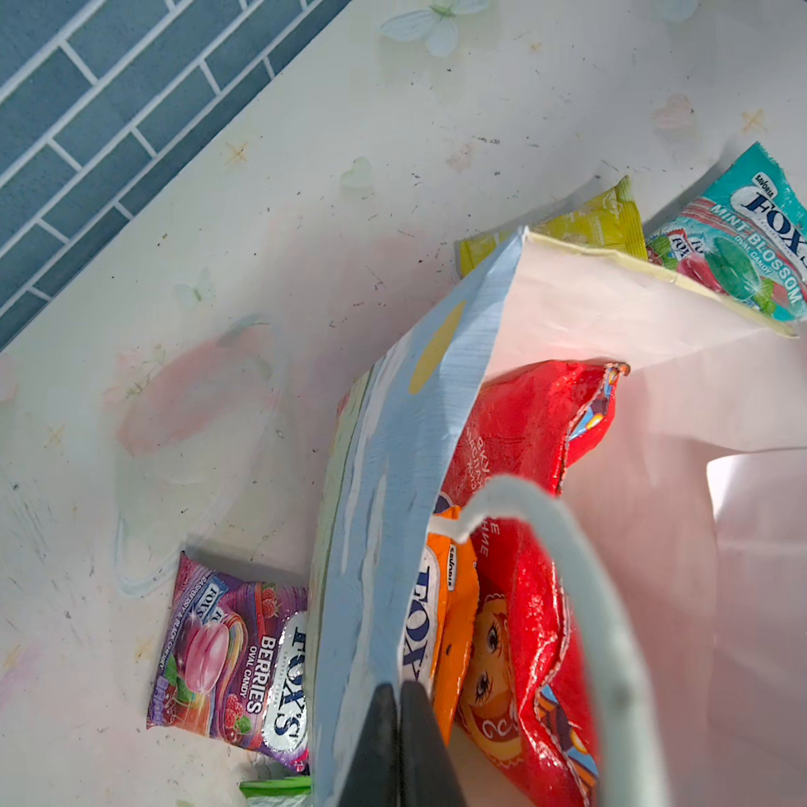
Does reaching the red pack near x=541, y=415 with the camera take a longer move than reaching the teal pack near x=743, y=239? -> no
Would the red pack near x=541, y=415 need a longer hook than the teal pack near x=743, y=239 to pull it in to the camera? -> no
Does hugging the left side of the frame give less or more clearance from the teal pack near x=743, y=239 than hugging the right side? -> more
Asked which side of the red pack near x=541, y=415 the teal pack near x=743, y=239 is on, which answer would be a lie, right or left? -> left
If the robot turned its wrist camera as little as possible so that the red pack near x=541, y=415 just slipped out of view, would it turn right or left? -> left
